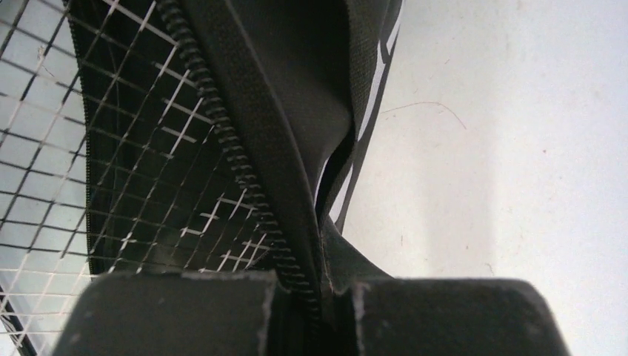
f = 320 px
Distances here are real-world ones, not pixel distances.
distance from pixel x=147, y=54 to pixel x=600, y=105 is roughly 398 millimetres
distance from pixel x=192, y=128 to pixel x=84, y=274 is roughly 120 millimetres
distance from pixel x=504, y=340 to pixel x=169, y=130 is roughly 219 millimetres
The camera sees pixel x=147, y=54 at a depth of 196 millimetres.
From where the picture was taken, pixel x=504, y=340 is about 30 millimetres away.
